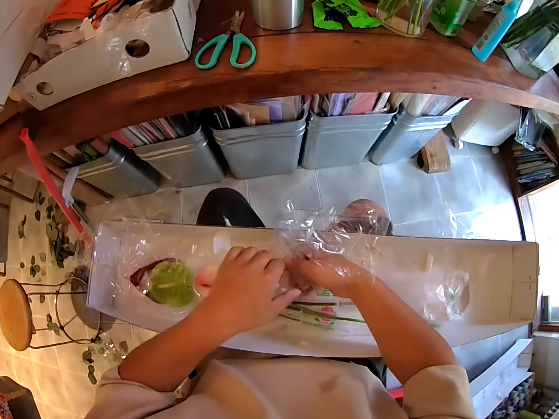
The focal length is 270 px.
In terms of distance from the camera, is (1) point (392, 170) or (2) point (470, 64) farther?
(1) point (392, 170)

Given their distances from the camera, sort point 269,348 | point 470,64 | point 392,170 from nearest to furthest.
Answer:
point 269,348 < point 470,64 < point 392,170

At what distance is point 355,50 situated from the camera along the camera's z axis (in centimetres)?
41.8

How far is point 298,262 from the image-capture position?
0.444m

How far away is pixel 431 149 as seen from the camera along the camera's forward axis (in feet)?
3.745

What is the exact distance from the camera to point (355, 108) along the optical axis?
2.387 ft

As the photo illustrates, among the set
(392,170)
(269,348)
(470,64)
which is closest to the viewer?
(269,348)

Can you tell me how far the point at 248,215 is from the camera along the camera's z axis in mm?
730

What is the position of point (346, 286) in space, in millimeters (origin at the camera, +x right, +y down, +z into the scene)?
(106, 121, 407)

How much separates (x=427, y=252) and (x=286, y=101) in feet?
1.726

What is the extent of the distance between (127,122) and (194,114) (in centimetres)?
27.6

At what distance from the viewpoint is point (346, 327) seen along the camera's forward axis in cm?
47.6

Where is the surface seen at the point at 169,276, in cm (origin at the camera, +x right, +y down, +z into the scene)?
(-20.4, 12.3, 46.1)

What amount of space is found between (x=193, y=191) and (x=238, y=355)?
95.2cm

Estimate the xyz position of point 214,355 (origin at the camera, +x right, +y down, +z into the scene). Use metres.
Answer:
(-0.114, 0.257, 0.418)

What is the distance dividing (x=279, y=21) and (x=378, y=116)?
1.580ft

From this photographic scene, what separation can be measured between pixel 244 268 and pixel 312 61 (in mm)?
352

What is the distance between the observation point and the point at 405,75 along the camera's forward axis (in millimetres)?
429

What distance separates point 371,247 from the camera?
0.427 meters

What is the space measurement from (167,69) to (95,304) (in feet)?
1.568

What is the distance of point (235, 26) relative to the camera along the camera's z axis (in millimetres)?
432
